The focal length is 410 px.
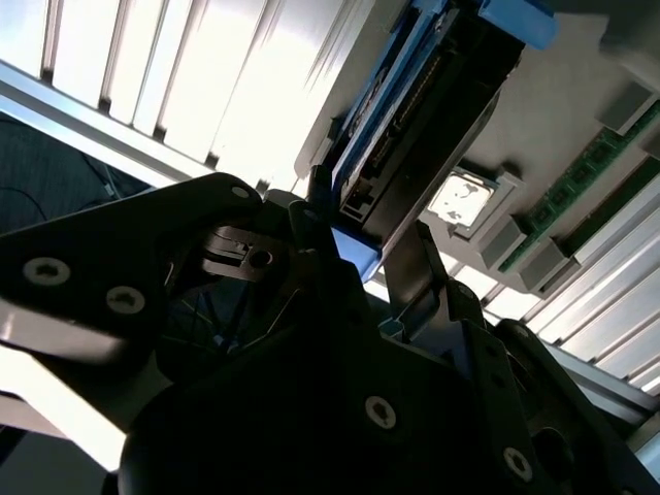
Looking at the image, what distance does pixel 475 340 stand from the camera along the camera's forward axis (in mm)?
93

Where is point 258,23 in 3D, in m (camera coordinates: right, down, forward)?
(-0.042, -0.132, 0.242)

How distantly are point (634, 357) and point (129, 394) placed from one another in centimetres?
41.7

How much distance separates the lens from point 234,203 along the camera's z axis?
10.2 cm

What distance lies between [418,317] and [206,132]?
0.216 meters

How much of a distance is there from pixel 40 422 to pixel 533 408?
107 mm

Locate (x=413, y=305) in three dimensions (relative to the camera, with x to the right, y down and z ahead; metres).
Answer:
(0.027, 0.019, 0.128)

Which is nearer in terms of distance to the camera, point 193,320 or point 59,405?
point 59,405

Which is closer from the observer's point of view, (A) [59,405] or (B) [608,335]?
(A) [59,405]

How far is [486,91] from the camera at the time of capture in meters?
0.105

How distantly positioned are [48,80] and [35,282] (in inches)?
11.07

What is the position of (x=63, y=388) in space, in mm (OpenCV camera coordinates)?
(-41, 22, 62)

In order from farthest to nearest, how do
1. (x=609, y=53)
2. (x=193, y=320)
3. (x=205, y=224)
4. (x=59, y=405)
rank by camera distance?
(x=193, y=320)
(x=609, y=53)
(x=205, y=224)
(x=59, y=405)

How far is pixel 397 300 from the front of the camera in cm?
13.7

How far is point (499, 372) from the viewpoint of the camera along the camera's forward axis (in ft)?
0.280

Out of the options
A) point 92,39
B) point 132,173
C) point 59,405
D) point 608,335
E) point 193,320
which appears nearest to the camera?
point 59,405

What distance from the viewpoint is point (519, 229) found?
0.267m

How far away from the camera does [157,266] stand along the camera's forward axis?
75 millimetres

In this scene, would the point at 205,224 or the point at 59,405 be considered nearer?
the point at 59,405

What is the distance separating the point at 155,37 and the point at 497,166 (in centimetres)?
23.1

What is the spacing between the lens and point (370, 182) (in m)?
0.121

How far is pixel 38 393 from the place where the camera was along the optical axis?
6.6cm

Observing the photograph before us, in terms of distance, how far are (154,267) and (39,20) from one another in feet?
0.896
